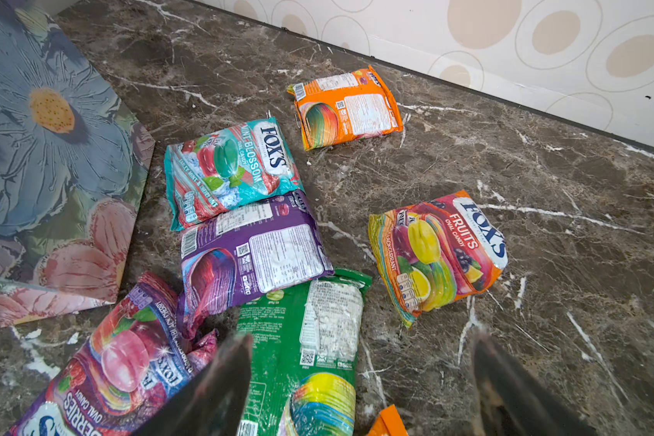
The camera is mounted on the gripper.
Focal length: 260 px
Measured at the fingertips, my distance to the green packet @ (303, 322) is 0.164 m.
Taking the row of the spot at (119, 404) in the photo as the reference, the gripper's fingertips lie above it.
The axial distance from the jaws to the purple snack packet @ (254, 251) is 0.146 m.
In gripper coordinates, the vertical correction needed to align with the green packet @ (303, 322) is 0.114 m down.
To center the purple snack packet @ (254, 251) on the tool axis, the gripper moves 0.102 m left and 0.067 m down.
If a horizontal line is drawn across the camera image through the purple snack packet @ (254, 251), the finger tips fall below it.
